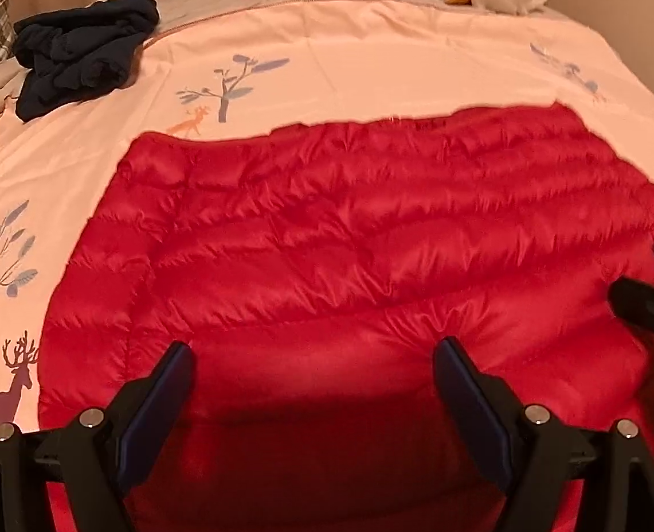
Query: Which is farther from the spot the photo was taken from, the spot at (x=217, y=356) or the spot at (x=125, y=67)? Tell me briefly.
Result: That would be the spot at (x=125, y=67).
Query: Which is farther from the spot the photo was taken from, the spot at (x=578, y=78) or the spot at (x=238, y=427)? Tell me briefly.
Result: That would be the spot at (x=578, y=78).
Query: Which is farther from the spot the photo was taken from, the spot at (x=497, y=120) or the spot at (x=496, y=319)? Tell me briefly.
Result: That would be the spot at (x=497, y=120).
Query: Check whether the distance from the camera to the spot at (x=156, y=388) exceeds 160 millimeters. (yes/no)
Result: No.
